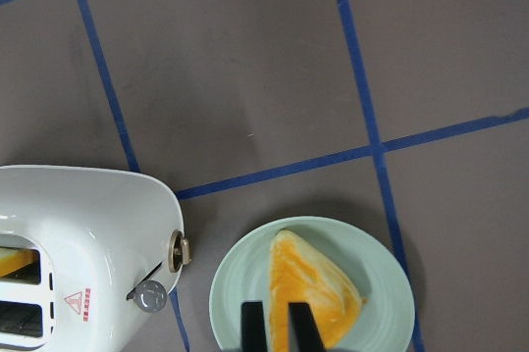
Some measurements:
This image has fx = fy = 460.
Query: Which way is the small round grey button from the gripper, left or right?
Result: left
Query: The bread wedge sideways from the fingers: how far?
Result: 53 millimeters right
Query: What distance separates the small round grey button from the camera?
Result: 331 millimeters
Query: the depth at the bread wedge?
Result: 418 millimeters
